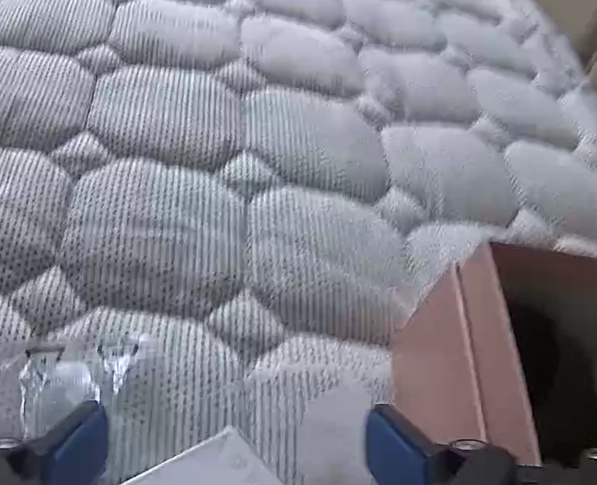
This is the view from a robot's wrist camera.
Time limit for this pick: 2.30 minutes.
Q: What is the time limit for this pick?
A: The time limit for this pick is 2.30 minutes.
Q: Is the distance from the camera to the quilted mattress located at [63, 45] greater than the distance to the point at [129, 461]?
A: yep
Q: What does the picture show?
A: A gripper's view of a pale quilted mattress with an open pink box, a clear shiny item and part of a white object on it.
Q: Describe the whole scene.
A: A quilted, pale grey mattress fills most of the view. An open pink box sits at the lower right, with a clear plastic-looking item at the lower left and the corner of a white object at the bottom. Two dark blue gripper tips show at the bottom edge.
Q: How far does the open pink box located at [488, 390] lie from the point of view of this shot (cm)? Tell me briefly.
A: Roughly 15.5 cm from the viewpoint.
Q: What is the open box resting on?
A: A quilted mattress
